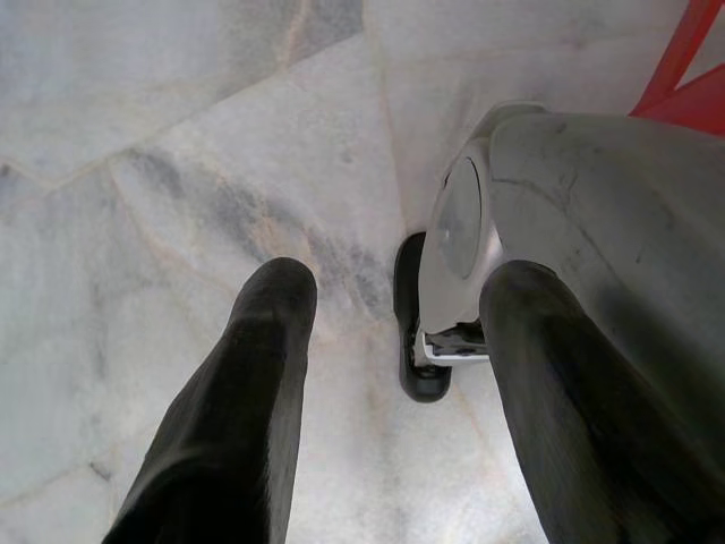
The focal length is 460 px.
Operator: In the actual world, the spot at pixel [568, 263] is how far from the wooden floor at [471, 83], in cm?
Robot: I can't answer that: there isn't a wooden floor in the photo.
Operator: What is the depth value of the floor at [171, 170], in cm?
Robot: The camera is 57.9 cm from the floor at [171, 170].
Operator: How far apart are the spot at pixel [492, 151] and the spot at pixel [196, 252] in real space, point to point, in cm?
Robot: Roughly 46.2 cm in a straight line.
